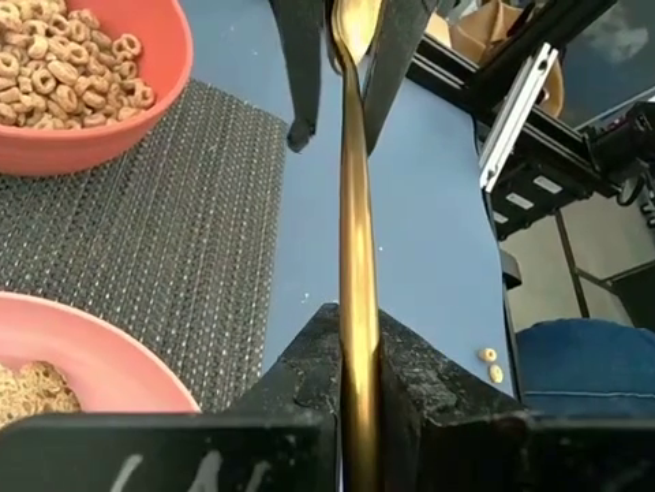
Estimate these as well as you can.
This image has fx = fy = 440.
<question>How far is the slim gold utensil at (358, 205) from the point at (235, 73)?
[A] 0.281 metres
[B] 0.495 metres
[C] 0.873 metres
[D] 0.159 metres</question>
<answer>A</answer>
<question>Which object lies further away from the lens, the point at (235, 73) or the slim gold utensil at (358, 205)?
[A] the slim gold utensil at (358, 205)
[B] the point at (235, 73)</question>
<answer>B</answer>
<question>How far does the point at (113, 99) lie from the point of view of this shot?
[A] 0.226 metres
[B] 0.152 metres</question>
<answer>A</answer>
